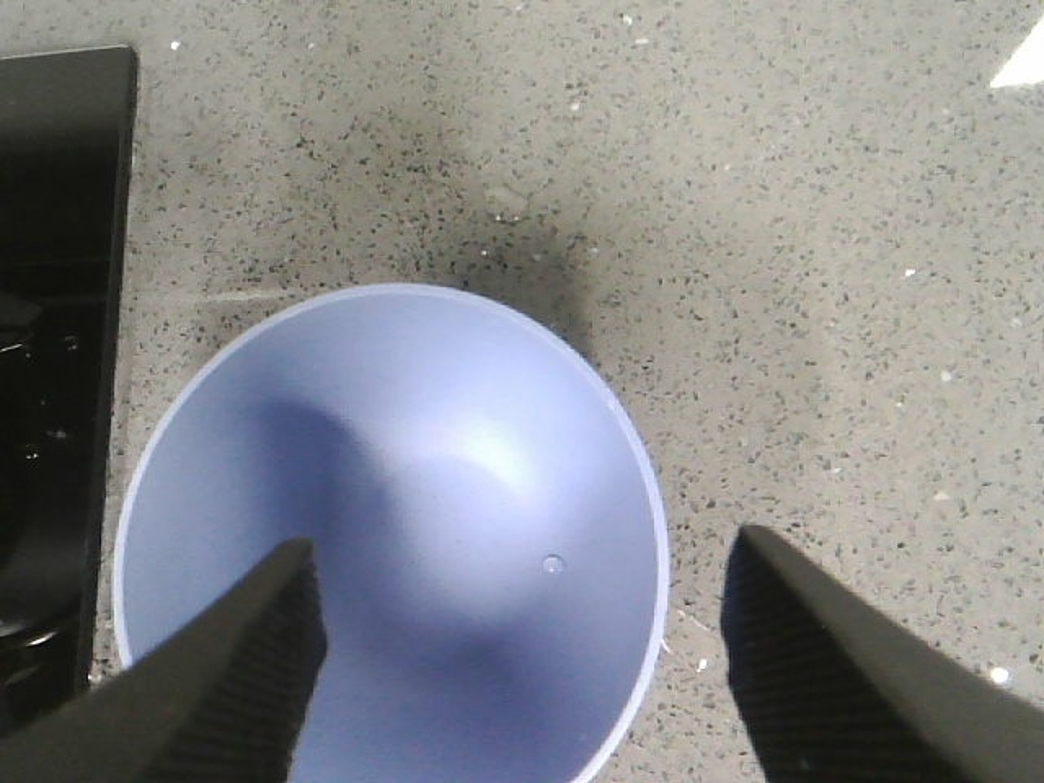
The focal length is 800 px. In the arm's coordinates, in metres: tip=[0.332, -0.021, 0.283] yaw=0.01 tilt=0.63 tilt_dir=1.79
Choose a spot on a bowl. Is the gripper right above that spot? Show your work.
Bowl: pixel (415, 428)
Spot straight below the gripper: (594, 584)
Error right in the picture ≈ -0.061 m
Error up in the picture ≈ 0.055 m
Picture right, in the arm's axes = (cos(yaw), sin(yaw)) = (cos(0.01), sin(0.01)) = (1.000, 0.010)
Picture up, in the arm's axes = (-sin(yaw), cos(yaw)) = (-0.010, 1.000)
Move = error right · picture right + error up · picture up = -0.061 · (1.000, 0.010) + 0.055 · (-0.010, 1.000) = (-0.062, 0.054) m
Goal = tip + move = (0.332, -0.021) + (-0.062, 0.054) = (0.270, 0.033) m
Distance to move = √((-0.062)² + 0.054²) = 0.082 m
Lined up (within 0.02 m)? 0.082 ≥ 0.02, so no
